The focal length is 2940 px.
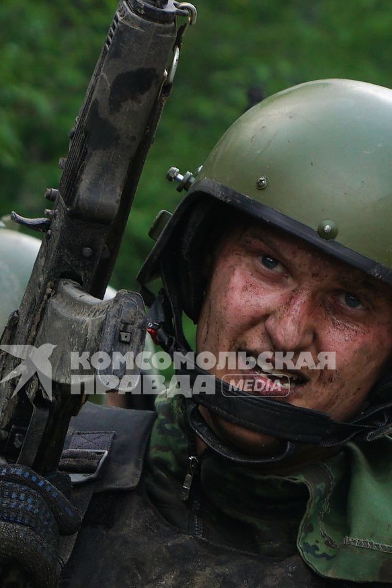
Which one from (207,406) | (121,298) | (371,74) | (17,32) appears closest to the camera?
(121,298)

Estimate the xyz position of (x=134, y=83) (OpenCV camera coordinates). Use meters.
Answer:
(-0.10, -0.36, 5.00)

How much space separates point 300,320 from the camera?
18.3ft

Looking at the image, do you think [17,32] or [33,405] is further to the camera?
[17,32]

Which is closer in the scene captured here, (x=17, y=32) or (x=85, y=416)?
(x=85, y=416)

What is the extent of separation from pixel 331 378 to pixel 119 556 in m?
0.53

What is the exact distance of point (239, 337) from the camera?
18.5ft

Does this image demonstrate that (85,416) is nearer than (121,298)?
No

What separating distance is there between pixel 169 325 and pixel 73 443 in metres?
0.41

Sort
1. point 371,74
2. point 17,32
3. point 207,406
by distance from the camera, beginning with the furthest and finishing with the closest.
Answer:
point 371,74
point 17,32
point 207,406

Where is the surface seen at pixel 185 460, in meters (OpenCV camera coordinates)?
(-0.02, 0.33, 5.83)

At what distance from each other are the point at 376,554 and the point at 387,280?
56cm

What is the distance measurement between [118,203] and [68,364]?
1.03ft

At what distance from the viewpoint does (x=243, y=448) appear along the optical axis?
5.67 m

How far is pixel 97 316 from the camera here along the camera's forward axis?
480 cm

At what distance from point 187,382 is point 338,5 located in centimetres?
2057

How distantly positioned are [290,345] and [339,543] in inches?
15.2

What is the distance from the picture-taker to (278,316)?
5573mm

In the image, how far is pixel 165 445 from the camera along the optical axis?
586cm

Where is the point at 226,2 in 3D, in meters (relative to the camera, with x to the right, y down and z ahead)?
(0.25, -2.37, 24.00)

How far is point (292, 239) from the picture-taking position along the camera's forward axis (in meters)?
5.72

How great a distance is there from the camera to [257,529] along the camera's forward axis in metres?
5.68

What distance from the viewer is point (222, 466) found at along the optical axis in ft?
18.8
